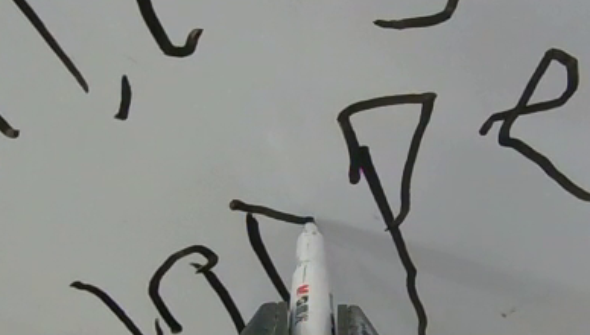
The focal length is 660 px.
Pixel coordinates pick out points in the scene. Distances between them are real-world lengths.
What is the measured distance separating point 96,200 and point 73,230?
0.040 feet

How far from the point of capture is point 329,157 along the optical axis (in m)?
0.187

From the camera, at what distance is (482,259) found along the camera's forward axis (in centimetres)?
20.9

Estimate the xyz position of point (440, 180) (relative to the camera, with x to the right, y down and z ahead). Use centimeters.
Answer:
(4.3, 0.4, 19.4)

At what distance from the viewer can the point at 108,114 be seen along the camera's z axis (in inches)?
6.87

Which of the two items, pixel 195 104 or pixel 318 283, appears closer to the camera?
pixel 318 283

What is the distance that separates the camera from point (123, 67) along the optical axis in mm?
169

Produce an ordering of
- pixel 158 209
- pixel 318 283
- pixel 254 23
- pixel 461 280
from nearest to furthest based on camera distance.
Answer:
pixel 318 283
pixel 254 23
pixel 158 209
pixel 461 280

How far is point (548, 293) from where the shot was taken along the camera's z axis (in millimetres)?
219

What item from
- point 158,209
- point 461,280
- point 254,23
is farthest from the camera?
point 461,280

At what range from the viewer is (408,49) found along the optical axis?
0.175 meters

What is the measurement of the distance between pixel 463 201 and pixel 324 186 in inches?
1.70

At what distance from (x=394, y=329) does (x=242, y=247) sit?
6.2 cm

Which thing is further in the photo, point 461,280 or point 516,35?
point 461,280

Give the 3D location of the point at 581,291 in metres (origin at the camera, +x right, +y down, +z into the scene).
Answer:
(0.098, 0.043, 0.220)

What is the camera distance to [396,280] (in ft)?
0.687

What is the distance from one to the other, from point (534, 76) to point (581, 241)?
0.063 m

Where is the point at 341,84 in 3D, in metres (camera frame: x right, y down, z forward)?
(0.013, -0.022, 0.177)

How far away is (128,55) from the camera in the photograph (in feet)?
0.551

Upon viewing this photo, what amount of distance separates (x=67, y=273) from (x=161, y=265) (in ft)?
0.089

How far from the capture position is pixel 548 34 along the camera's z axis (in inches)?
6.93

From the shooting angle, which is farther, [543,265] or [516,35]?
[543,265]

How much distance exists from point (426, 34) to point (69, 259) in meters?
0.119
